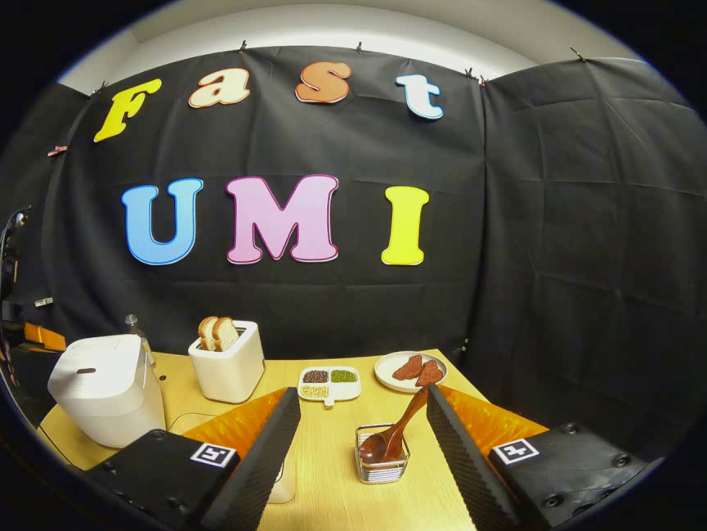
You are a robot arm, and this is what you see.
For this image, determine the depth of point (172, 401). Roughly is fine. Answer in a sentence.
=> It's roughly 449 millimetres from the lens.
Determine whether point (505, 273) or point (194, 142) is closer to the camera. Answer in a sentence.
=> Pretty sure it's point (194, 142).
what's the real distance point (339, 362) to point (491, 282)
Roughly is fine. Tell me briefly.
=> 673 millimetres or so.
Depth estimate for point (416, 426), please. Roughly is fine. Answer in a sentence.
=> I'd estimate 434 millimetres.
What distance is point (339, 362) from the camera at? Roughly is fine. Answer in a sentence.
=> Point (339, 362) sits about 739 millimetres away.
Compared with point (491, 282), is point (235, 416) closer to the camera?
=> Yes
